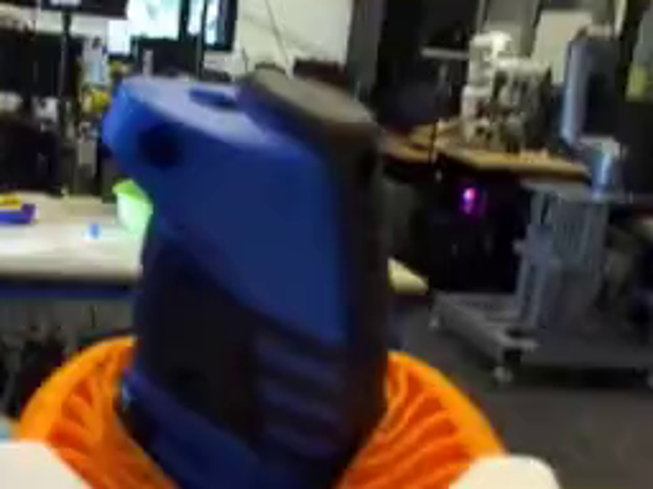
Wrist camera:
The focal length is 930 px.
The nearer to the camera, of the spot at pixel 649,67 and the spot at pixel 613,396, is the spot at pixel 613,396.
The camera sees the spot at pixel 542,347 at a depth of 4.42 meters.
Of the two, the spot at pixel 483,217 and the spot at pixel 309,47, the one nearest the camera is the spot at pixel 483,217.
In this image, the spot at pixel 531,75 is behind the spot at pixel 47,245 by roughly 3.33 meters.
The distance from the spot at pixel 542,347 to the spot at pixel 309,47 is 3.17 meters.
